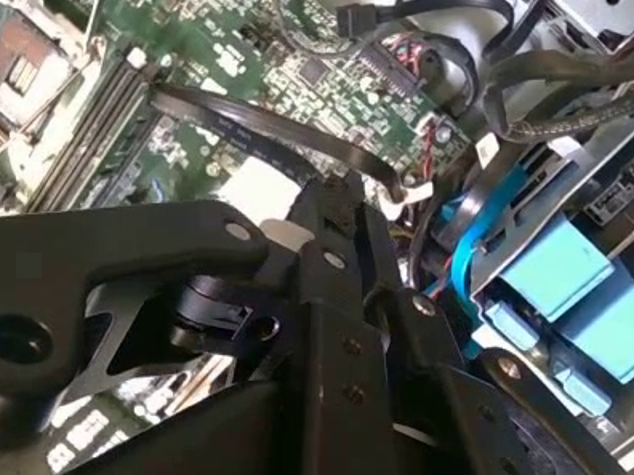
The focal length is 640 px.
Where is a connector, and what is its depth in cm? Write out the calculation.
Location: (357, 19)
Endpoints: (337, 20), (380, 20)
Apparent span = 380 − 337 = 43 px
Actual span ≈ 2.0 cm
Distance from the camera = focal length × actual span / apparent span = 640 × 2.0 / 43 = 29.8 cm
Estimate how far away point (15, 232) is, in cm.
8.1
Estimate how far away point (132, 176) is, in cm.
36.9
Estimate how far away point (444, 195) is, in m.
0.258
